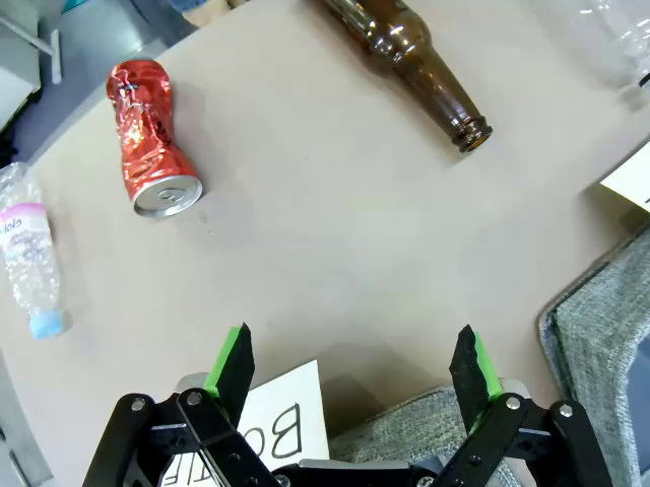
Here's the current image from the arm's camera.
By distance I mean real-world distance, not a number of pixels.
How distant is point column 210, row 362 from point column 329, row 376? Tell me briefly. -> About 8.7 cm apart.
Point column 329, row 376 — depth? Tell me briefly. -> About 23.7 cm.
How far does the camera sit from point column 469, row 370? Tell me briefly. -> Maybe 12.0 cm.
